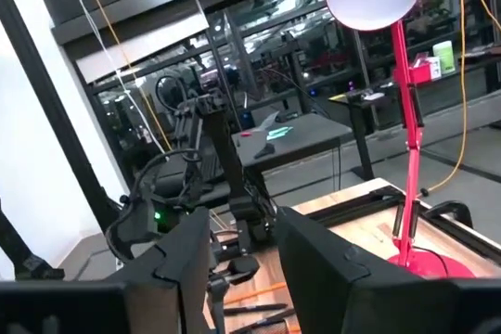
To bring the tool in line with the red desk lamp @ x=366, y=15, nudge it right.
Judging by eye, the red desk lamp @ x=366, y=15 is 43 centimetres from the camera.
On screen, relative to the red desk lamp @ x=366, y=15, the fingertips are lower.
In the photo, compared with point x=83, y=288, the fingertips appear higher.
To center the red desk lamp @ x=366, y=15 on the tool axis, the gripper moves 20 centimetres to the right and 11 centimetres up.
